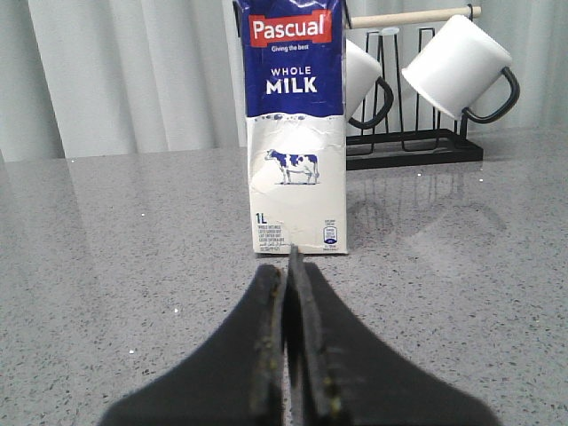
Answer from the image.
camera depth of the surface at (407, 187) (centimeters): 48
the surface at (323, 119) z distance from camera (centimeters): 31
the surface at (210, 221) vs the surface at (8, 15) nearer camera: surface at (210, 221)
